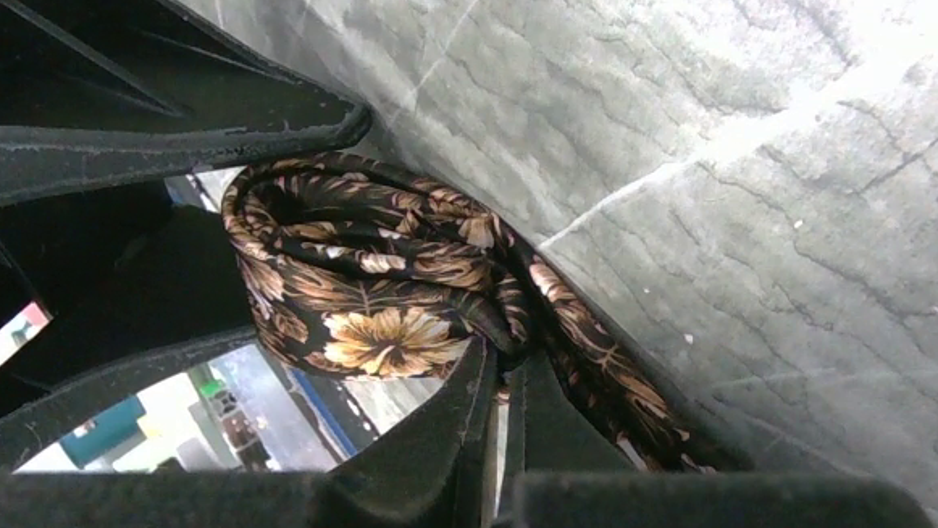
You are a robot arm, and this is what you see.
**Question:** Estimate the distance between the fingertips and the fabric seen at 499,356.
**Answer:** 2 cm

